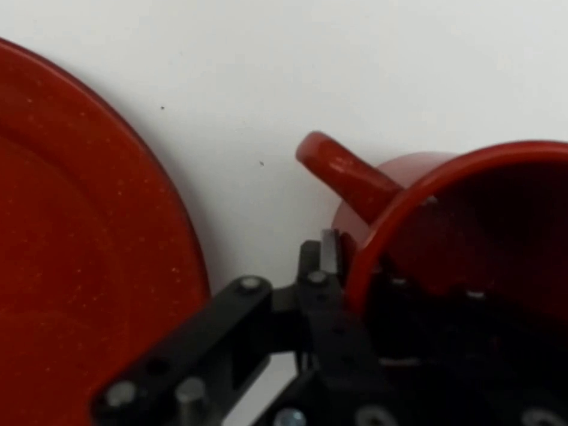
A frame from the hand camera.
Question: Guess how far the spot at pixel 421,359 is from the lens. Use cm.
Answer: about 10.5 centimetres

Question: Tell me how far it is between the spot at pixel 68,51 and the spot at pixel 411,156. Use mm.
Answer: about 161 millimetres

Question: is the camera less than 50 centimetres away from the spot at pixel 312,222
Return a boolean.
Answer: true

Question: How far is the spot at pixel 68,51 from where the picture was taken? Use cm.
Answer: about 19.4 centimetres

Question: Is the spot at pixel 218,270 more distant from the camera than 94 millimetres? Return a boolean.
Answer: true

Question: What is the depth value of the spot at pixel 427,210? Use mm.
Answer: about 201 millimetres

